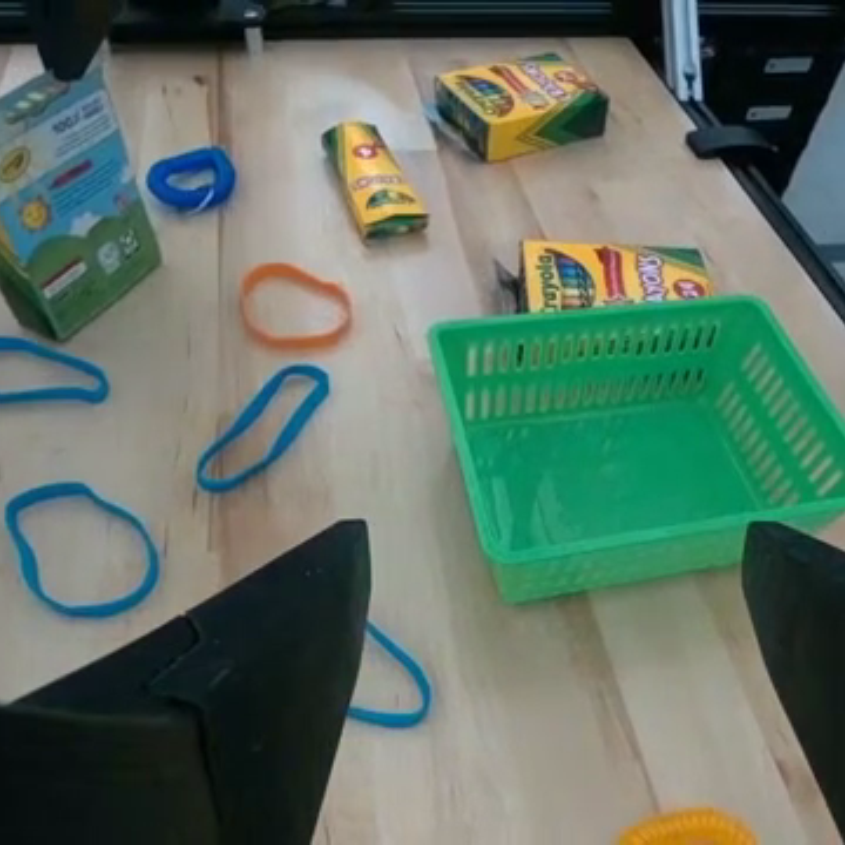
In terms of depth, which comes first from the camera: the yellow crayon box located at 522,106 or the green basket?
the green basket
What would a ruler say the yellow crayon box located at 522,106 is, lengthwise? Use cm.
roughly 10.7 centimetres
